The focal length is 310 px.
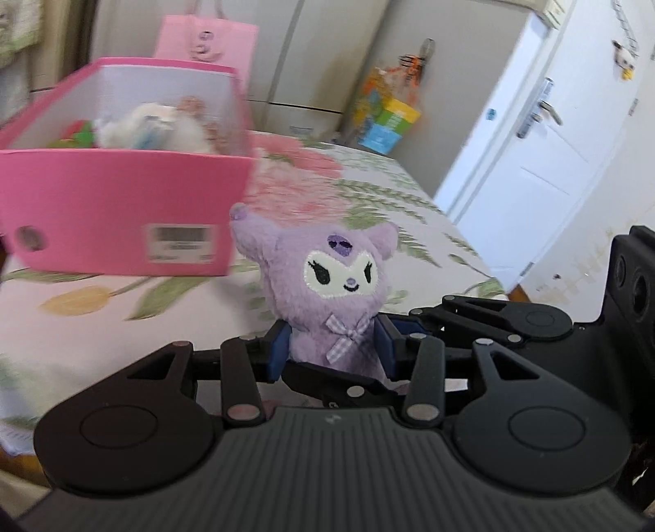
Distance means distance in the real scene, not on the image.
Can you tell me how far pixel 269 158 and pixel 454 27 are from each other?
795mm

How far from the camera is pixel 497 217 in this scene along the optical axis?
39.59 inches

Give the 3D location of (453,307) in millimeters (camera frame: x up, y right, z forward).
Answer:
(-34, 78, 182)

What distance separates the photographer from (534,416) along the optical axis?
51 mm

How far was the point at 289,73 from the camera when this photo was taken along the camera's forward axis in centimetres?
101.0

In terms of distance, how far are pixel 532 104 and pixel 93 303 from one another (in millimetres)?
1028

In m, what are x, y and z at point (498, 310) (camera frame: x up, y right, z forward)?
(-0.035, 0.104, 0.168)

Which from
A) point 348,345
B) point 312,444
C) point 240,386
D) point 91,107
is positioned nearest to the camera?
point 312,444

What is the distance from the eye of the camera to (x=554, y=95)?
2.160 ft

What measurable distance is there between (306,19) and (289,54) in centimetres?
15.4

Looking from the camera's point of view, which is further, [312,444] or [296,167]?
[296,167]

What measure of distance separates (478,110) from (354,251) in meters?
0.75

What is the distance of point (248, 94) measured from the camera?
1003 millimetres

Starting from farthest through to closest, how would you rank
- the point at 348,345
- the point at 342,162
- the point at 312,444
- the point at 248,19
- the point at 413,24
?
1. the point at 413,24
2. the point at 248,19
3. the point at 342,162
4. the point at 348,345
5. the point at 312,444

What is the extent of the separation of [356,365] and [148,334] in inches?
5.71

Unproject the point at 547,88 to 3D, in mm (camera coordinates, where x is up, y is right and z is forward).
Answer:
(486, 634, 628)

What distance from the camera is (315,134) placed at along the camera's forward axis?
1283 millimetres

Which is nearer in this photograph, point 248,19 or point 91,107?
point 91,107

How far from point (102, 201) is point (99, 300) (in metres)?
0.08

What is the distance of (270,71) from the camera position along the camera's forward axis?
971mm

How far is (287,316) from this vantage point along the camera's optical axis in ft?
0.45

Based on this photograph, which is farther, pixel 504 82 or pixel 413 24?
pixel 413 24

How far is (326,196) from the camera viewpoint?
39.3 cm
